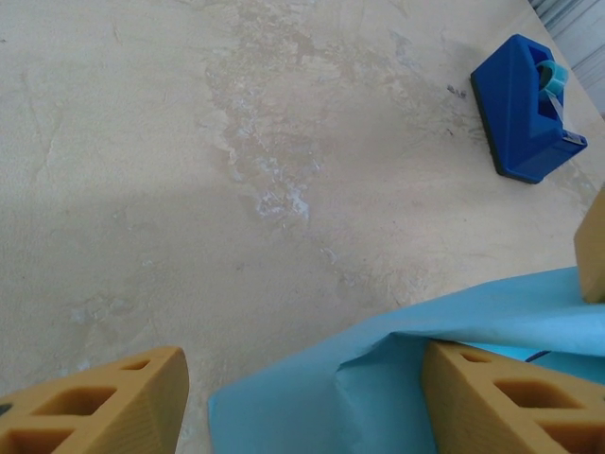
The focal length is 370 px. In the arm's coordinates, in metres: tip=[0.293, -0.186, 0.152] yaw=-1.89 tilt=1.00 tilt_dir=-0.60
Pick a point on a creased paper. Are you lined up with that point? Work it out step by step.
Creased paper: at (378, 397)
Going straight down, the gripper lands at: (203, 390)
Offset right in the image ~ 0.020 m
Offset up in the image ~ -0.009 m
Image right, in the arm's axes = (cos(yaw), sin(yaw)) = (cos(-1.89), sin(-1.89)) = (-0.314, -0.949)
Image up, in the arm's axes = (-sin(yaw), cos(yaw)) = (0.949, -0.314)
Move = offset right * image right + offset up * image up = 0.020 * (-0.314, -0.949) + (-0.009) * (0.949, -0.314) = (-0.015, -0.016) m
New position = tip + move = (0.293, -0.186) + (-0.015, -0.016) = (0.278, -0.202) m
Distance to move = sqrt((-0.015)**2 + (-0.016)**2) = 0.022 m
Lined up (within 0.02 m)? 0.022 >= 0.02, so no
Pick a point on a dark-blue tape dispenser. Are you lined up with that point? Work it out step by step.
Dark-blue tape dispenser: at (525, 109)
Going straight down, the gripper lands at: (203, 390)
Offset right in the image ~ 0.287 m
Offset up in the image ~ 0.275 m
Image right, in the arm's axes = (cos(yaw), sin(yaw)) = (cos(-1.89), sin(-1.89)) = (-0.314, -0.949)
Image up, in the arm's axes = (-sin(yaw), cos(yaw)) = (0.949, -0.314)
Move = offset right * image right + offset up * image up = 0.287 * (-0.314, -0.949) + 0.275 * (0.949, -0.314) = (0.171, -0.359) m
New position = tip + move = (0.293, -0.186) + (0.171, -0.359) = (0.464, -0.545) m
Distance to move = sqrt(0.171**2 + (-0.359)**2) = 0.398 m
Lined up (within 0.02 m)? 0.398 >= 0.02, so no
